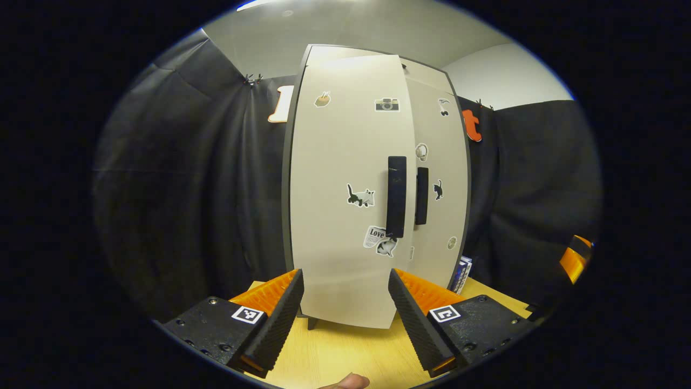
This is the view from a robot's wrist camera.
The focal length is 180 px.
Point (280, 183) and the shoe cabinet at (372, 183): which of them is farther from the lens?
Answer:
point (280, 183)
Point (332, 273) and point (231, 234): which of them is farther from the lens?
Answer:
point (231, 234)
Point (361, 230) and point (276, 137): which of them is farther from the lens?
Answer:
point (276, 137)
